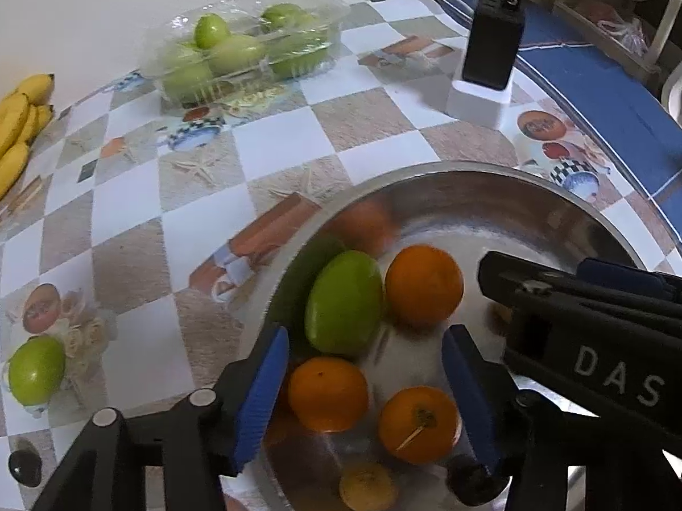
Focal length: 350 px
At full length, the green fruit at (344, 308) measures close to 5.1 centimeters.
The breadth of the green fruit at (344, 308) is about 3.5 centimeters.
The scene depth at the steel bowl is 20.2 centimeters.
